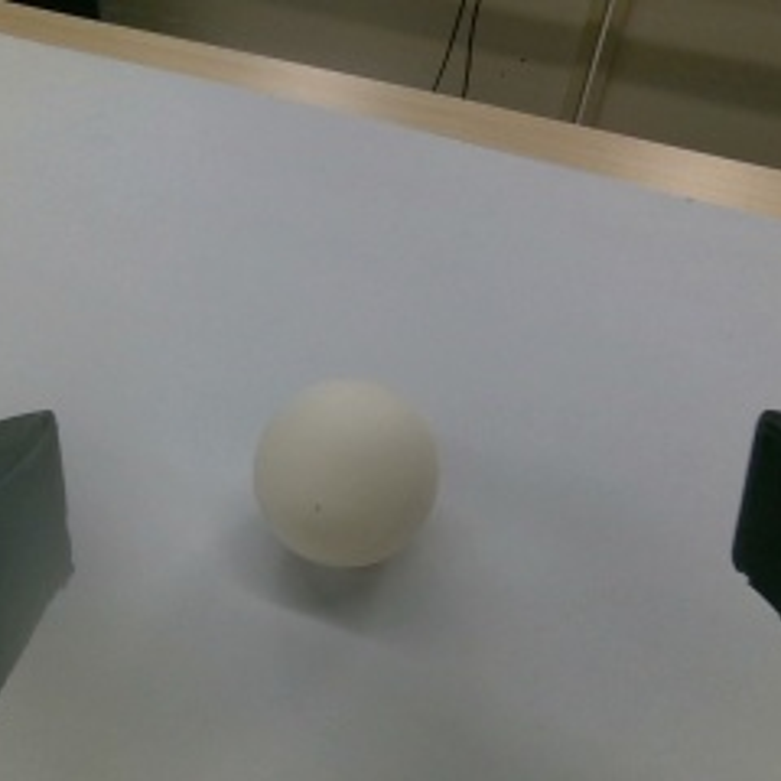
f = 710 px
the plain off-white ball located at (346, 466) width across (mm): 38
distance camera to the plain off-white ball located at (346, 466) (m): 0.140
